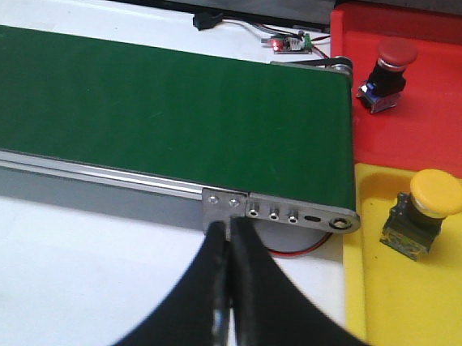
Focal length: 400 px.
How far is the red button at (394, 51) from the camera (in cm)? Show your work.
True size ≈ 3.6 cm
Opposite edges: (378, 51), (417, 51)
Apparent size = 417 − 378 = 39 px
Depth = focal length × true size / apparent size = 400 × 3.6 / 39 = 36.9 cm
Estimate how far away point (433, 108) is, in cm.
44.3
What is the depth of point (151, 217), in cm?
34.8
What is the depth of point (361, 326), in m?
0.272
